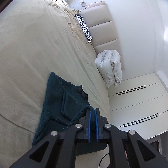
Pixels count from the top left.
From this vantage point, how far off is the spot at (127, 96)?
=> Roughly 2.07 m from the viewpoint.
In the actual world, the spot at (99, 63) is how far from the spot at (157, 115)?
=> Approximately 1.96 m.
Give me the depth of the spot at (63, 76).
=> 0.34 m from the camera.
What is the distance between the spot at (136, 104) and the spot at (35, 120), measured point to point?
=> I get 2.28 m.
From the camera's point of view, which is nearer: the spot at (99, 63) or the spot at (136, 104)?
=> It looks like the spot at (99, 63) is nearer.
